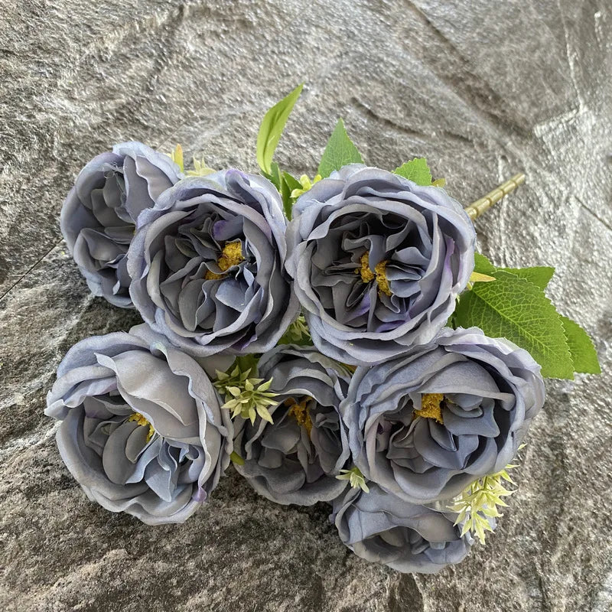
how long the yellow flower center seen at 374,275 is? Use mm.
approximately 18 millimeters

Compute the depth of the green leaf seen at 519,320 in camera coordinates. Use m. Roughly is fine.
approximately 0.38 meters

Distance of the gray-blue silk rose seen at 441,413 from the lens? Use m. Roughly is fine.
approximately 0.35 meters

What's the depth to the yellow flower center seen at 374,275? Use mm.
approximately 336 millimeters

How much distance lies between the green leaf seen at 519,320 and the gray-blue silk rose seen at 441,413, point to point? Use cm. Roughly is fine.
approximately 6 centimeters

